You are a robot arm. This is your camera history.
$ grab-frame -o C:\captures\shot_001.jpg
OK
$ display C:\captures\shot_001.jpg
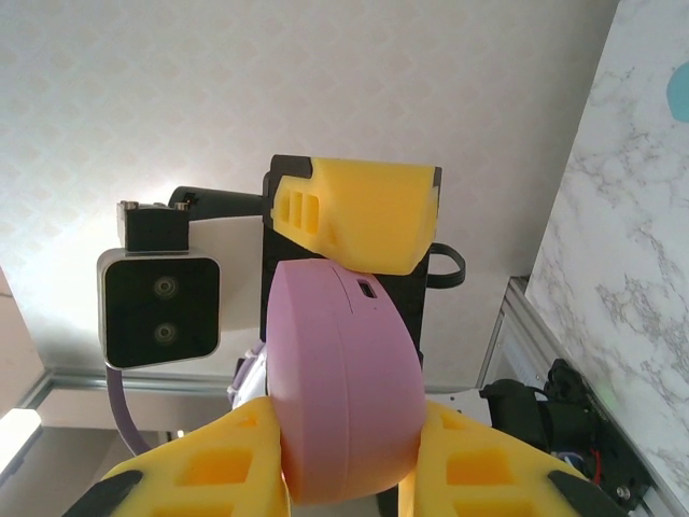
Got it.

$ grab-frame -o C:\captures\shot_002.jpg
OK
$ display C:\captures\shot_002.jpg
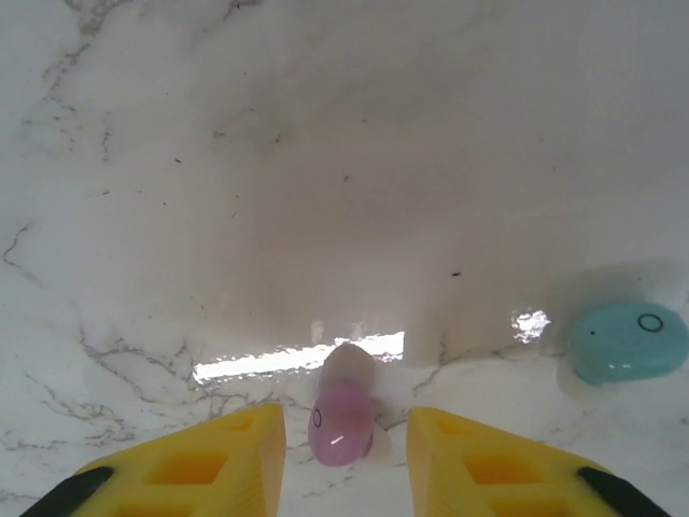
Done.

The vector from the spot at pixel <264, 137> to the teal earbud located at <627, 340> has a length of 0.082 metres.
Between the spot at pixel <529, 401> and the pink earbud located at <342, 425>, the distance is 0.047 metres.
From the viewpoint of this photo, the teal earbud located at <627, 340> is 0.082 metres away.
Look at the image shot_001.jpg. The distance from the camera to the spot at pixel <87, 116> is 0.632 metres.
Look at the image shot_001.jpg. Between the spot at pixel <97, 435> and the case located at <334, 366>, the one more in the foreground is the case located at <334, 366>.
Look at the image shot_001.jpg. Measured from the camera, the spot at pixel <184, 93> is 0.624 metres away.
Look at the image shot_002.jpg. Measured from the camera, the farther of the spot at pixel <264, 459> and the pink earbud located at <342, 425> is the pink earbud located at <342, 425>.
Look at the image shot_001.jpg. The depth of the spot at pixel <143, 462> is 0.065 metres.
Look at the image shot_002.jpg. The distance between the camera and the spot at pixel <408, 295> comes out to 0.096 metres.
